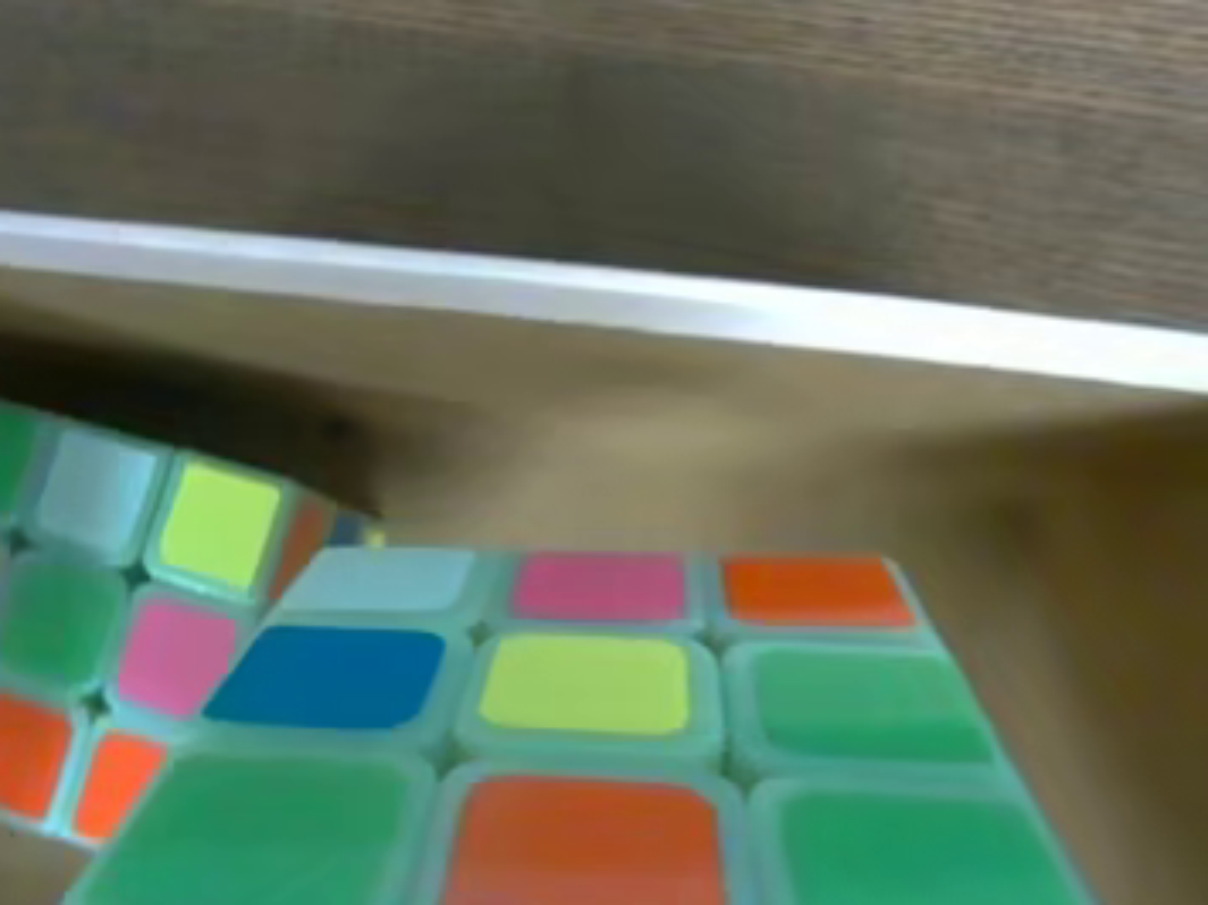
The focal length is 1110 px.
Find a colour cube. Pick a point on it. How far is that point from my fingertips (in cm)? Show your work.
Where the fingertips would meet: pixel (542, 870), depth ≈ 9.5 cm
Colour cube: pixel (96, 552), depth ≈ 15.8 cm
Forward = object depth − fingertip depth = 15.8 − 9.5 = 6.3 cm
Right of the fingertips ≈ -6.4 cm
Down from the fingertips ≈ -2.2 cm
Total distance = √(forward² + right² + down²) = √(6.3² + (-6.4)² + (-2.2)²) = 9.2 cm
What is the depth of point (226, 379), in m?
0.201
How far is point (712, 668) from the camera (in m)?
0.089
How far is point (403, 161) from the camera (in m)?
0.224
